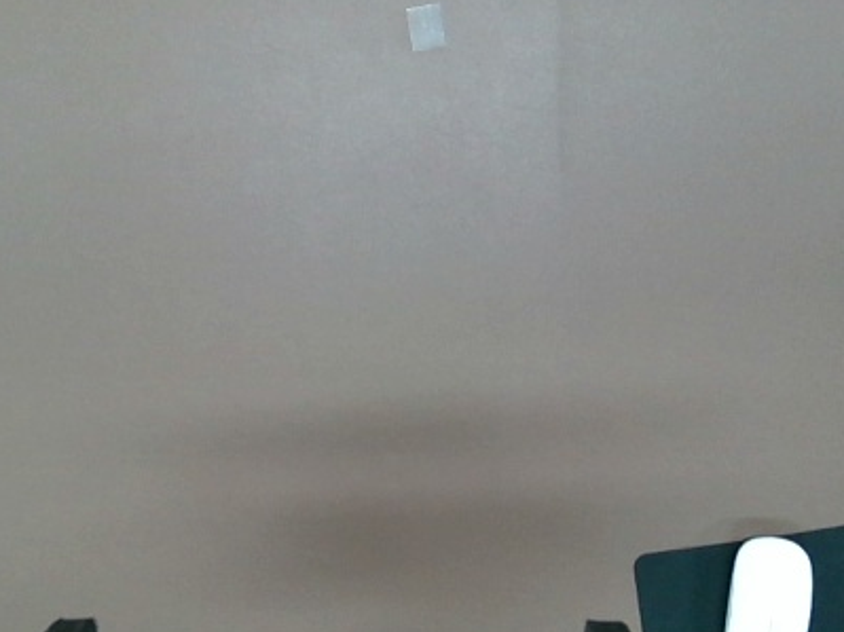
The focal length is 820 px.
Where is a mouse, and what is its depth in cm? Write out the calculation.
Location: (775, 580)
Edges: (727, 604), (809, 613)
Span in the image = √((809 − 727)² + (613 − 604)²) = 82 px
True span ≈ 6.1 cm
Distance = focal length × true span ÷ span in the image = 820 × 6.1 ÷ 82 = 61.0 cm
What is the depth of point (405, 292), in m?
0.603
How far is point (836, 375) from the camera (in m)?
0.595
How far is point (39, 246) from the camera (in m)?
0.613
